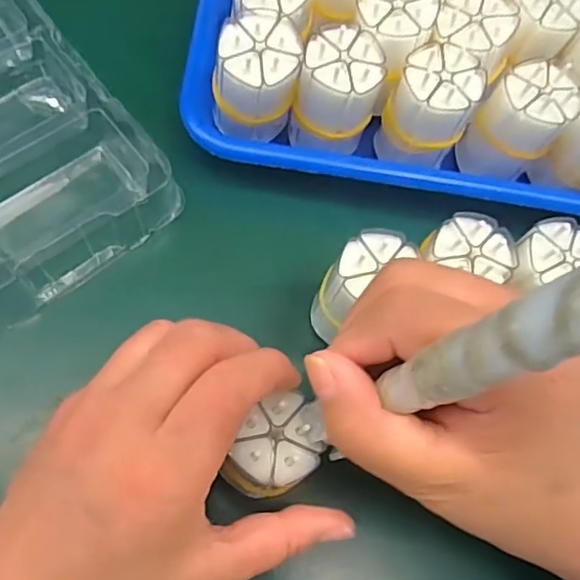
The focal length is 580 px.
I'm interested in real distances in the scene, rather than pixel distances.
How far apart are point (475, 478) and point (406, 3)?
22.9 cm

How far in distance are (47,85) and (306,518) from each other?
10.52 inches

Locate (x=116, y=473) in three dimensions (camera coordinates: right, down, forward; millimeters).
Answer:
(-56, 59, 175)

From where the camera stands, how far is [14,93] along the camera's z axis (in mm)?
324

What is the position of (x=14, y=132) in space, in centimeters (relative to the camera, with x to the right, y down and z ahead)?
(-15.0, -8.1, 31.6)

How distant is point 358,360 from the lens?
0.625 ft

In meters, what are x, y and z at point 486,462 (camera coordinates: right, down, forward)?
(0.058, 0.054, 0.176)

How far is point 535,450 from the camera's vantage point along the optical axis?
0.566 feet

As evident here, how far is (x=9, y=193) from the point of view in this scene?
303 millimetres

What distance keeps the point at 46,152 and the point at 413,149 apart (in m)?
0.19

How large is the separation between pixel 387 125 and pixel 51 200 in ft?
0.58

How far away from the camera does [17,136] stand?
315 mm

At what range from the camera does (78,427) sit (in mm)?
189

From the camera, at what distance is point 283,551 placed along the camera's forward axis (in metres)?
0.20

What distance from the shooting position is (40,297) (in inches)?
11.02

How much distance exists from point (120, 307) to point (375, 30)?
18.2 centimetres

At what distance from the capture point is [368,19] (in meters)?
0.30
